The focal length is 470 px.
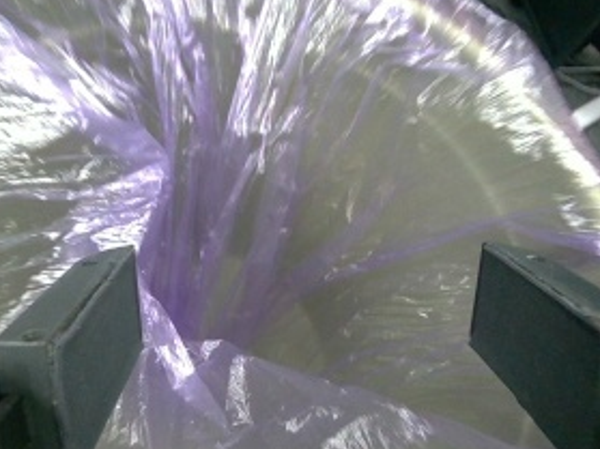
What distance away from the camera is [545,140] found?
13.7cm

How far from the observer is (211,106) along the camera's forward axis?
6.47 inches

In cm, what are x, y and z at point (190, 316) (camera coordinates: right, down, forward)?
(-4.7, 3.9, 19.4)

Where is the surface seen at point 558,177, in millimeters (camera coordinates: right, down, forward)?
(72, -13, 136)

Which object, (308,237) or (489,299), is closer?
(489,299)

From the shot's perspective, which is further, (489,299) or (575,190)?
(575,190)

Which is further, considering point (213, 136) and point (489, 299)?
point (213, 136)

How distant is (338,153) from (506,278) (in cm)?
9.5

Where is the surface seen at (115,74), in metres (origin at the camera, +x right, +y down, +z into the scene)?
(-0.060, -0.049, 0.147)

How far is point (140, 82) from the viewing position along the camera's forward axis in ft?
0.50

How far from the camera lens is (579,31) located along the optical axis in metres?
1.45

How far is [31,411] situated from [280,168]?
0.12m

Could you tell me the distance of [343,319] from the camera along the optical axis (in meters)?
0.19

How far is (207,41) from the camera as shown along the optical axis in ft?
0.52

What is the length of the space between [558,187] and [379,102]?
0.202 feet

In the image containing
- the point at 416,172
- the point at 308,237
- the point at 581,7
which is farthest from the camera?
the point at 581,7

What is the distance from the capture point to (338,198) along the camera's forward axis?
0.18 m

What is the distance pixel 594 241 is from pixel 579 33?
5.326 ft

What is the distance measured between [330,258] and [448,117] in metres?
0.07

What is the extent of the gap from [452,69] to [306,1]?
55 millimetres

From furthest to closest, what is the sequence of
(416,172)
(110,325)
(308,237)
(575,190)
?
(308,237) → (416,172) → (575,190) → (110,325)

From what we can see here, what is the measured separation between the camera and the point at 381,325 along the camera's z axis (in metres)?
0.18

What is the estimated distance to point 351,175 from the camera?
17.7 cm
